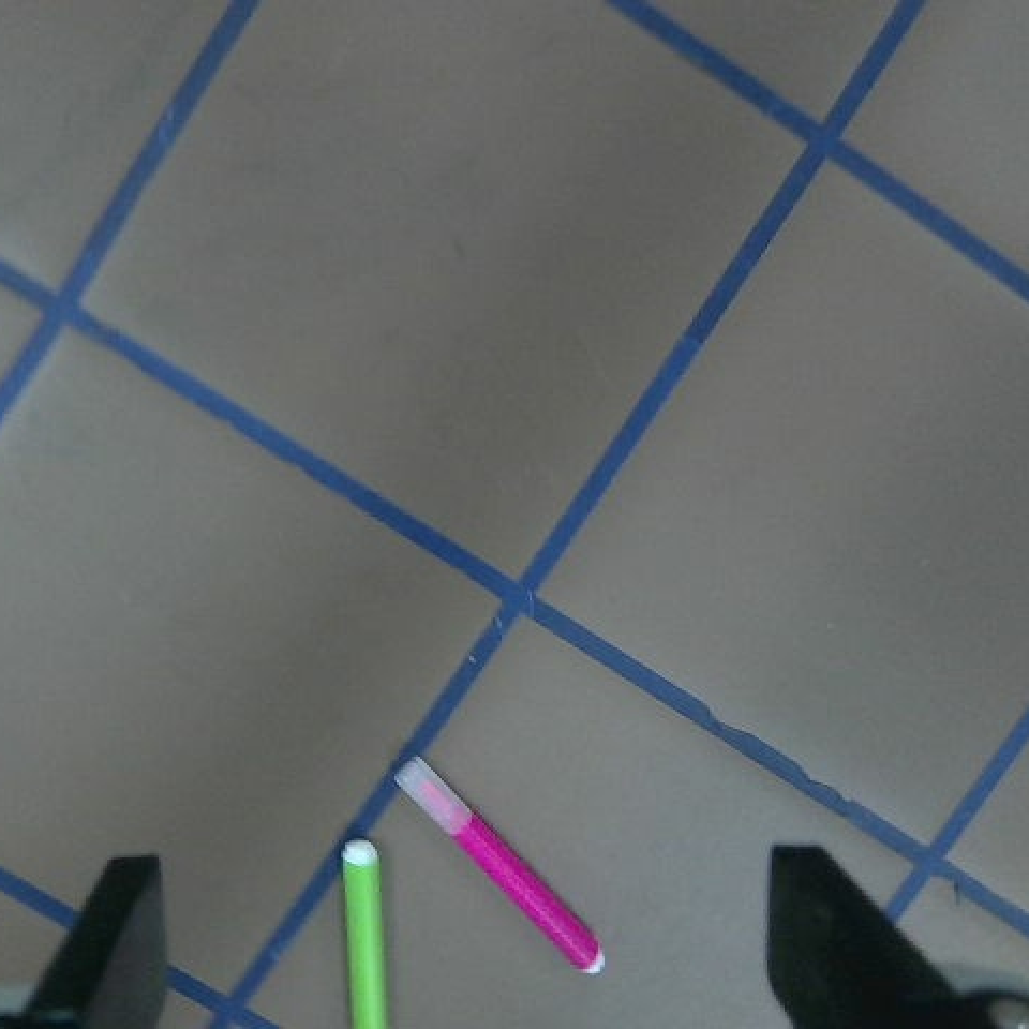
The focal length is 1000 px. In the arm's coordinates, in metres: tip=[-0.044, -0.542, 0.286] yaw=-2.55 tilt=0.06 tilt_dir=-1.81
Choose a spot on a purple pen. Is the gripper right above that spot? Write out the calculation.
Purple pen: pixel (421, 783)
Where the gripper would land: (384, 600)
Gap right in the image ≈ 0.015 m
Gap up in the image ≈ -0.084 m
Image right, in the arm's axes = (cos(yaw), sin(yaw)) = (cos(-2.55), sin(-2.55)) = (-0.830, -0.558)
Image up, in the arm's axes = (-sin(yaw), cos(yaw)) = (0.558, -0.830)
Move = gap right * image right + gap up * image up = 0.015 * (-0.830, -0.558) + (-0.084) * (0.558, -0.830) = (-0.059, 0.061) m
Goal = tip + move = (-0.044, -0.542) + (-0.059, 0.061) = (-0.103, -0.481) m
Distance to move = sqrt((-0.059)^2 + 0.061^2) = 0.085 m
Lined up (within 0.02 m)? 0.085 >= 0.02, so no
